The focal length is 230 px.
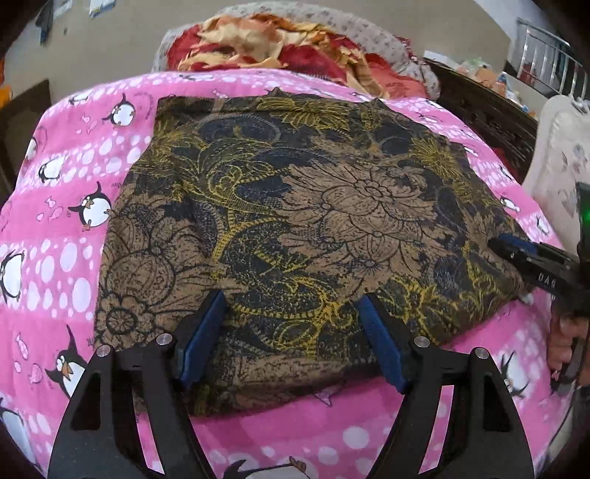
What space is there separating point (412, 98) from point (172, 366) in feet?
2.283

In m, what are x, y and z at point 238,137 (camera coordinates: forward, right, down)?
(0.192, -0.050, -0.096)

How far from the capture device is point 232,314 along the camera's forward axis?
0.106 metres

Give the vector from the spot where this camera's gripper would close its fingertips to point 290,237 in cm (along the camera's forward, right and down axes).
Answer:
(0.7, -0.1, -3.7)

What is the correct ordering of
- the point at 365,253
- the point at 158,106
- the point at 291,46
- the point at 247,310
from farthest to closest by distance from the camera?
the point at 291,46 > the point at 158,106 > the point at 365,253 > the point at 247,310

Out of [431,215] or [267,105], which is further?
[267,105]

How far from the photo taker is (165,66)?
0.564 meters

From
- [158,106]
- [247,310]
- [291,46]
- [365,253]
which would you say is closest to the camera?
[247,310]

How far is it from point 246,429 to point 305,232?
0.118 metres

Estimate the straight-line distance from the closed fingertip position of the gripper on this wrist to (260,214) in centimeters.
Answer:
5.8

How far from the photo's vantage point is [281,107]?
0.217m

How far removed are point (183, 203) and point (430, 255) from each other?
176 mm

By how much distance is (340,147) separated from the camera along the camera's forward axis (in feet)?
0.680

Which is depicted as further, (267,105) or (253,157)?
(267,105)

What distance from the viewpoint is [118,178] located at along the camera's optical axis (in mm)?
162

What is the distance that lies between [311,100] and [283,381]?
10.40 inches

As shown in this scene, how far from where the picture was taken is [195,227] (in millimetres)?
130

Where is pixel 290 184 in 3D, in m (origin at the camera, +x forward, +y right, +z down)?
(0.166, -0.001, -0.043)

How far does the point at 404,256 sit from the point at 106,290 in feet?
0.597

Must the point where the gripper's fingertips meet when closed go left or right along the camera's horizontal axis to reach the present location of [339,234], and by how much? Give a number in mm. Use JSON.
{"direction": "right", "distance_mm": 31}

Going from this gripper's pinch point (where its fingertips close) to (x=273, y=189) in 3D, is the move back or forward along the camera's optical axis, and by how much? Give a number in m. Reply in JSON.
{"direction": "forward", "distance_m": 0.030}

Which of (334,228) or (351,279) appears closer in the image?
(351,279)

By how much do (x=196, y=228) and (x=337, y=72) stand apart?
76.2cm

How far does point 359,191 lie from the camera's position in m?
0.173

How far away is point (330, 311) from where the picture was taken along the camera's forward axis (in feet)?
0.361

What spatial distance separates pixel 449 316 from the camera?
106mm

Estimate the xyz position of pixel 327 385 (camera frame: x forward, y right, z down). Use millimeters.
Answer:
(92, 17, 69)
